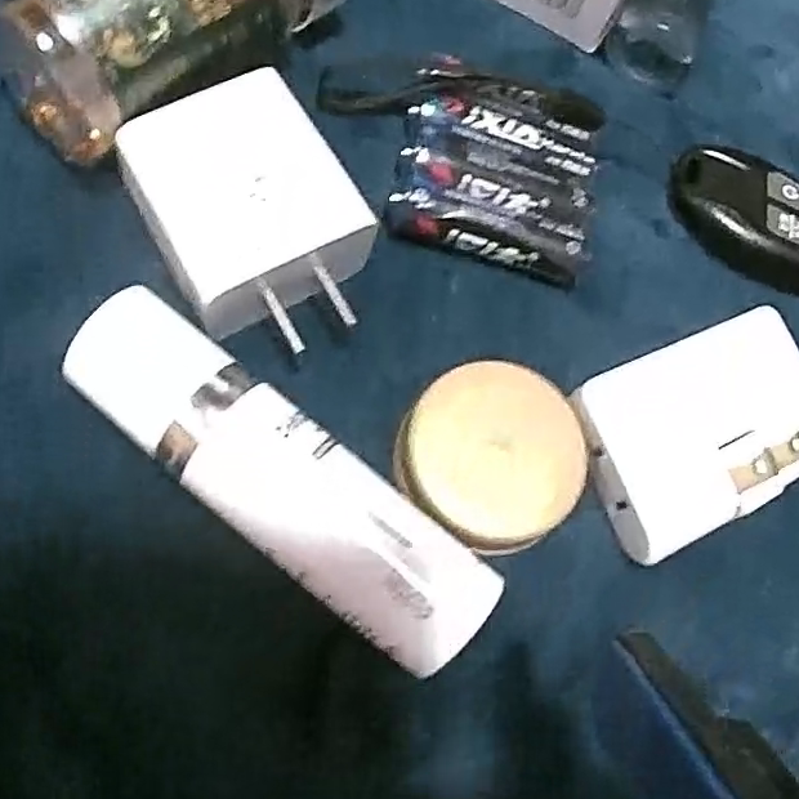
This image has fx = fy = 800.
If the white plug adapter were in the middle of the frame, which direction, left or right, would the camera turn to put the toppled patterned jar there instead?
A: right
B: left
B: left
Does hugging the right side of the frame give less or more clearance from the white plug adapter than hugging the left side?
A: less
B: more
A: less
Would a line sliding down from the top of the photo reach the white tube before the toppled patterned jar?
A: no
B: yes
A: no
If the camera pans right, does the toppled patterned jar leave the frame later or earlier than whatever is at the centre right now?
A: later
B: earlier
B: earlier
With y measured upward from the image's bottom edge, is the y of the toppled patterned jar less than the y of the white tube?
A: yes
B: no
B: no
